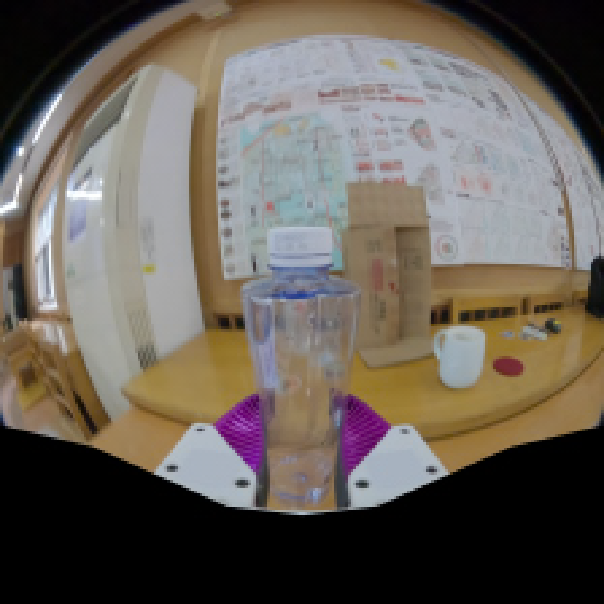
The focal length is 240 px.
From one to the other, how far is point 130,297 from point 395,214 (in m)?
0.71

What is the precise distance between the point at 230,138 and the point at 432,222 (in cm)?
79.1

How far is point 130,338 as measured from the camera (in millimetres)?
503

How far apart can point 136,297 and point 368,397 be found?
24.03 inches

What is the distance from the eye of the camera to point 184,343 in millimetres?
695

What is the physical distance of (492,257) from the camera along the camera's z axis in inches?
24.48

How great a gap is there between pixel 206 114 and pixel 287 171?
0.52 meters

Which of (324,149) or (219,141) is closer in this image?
(324,149)

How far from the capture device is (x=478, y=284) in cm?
66.7

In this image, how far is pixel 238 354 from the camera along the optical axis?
0.60 meters

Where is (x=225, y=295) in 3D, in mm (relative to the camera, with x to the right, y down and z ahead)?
(-292, -22, 862)

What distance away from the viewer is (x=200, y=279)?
2.819 ft

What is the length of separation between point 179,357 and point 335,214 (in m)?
0.64

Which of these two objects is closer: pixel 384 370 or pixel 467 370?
pixel 467 370

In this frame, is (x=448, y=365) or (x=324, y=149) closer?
(x=448, y=365)

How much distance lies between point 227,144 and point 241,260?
46.8 cm

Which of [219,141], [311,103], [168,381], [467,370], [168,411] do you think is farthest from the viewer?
[219,141]

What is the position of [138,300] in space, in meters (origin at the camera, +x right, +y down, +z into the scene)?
(-0.448, -0.001, 0.533)

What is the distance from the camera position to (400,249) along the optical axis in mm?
552

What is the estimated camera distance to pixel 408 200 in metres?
0.50

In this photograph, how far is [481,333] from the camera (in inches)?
13.36

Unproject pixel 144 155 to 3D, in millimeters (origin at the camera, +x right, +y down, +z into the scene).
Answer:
(-479, -443, 479)

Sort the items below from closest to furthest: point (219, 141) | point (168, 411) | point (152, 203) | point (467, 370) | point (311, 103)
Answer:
point (467, 370)
point (168, 411)
point (152, 203)
point (311, 103)
point (219, 141)
